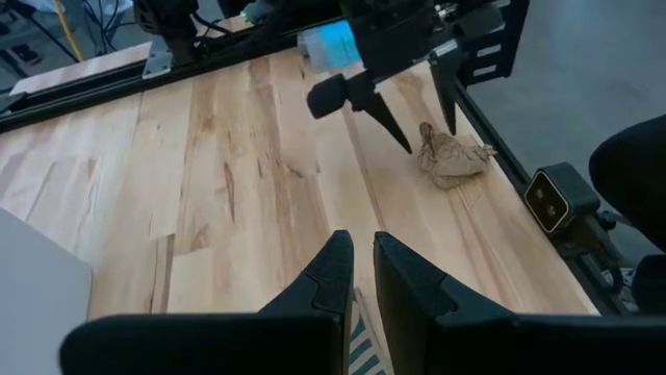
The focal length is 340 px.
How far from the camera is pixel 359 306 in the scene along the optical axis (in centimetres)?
27.5

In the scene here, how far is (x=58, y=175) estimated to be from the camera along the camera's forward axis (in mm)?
488

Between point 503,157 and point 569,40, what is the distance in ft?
5.763

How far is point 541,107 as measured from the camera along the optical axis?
141.1 cm

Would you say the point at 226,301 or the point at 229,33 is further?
the point at 229,33

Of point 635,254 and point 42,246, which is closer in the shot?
point 42,246

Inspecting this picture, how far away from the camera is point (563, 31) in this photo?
168.9 centimetres

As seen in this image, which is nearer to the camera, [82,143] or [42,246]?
[42,246]

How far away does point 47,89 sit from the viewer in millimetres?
626

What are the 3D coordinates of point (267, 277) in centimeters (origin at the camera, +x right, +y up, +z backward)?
(-6.6, -8.4, -32.8)

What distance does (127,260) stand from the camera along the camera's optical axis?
371mm

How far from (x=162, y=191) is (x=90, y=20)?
7.601 ft

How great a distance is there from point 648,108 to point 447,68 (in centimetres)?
151.0

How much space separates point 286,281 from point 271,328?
11.77 inches

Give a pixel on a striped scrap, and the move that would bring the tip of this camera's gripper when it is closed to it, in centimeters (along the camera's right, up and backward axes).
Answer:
[363,349], offset (1.1, -10.0, -14.3)

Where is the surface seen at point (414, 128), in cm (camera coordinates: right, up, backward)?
(9.6, 7.6, -41.0)

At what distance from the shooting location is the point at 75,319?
1.064 ft

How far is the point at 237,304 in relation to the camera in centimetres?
31.8
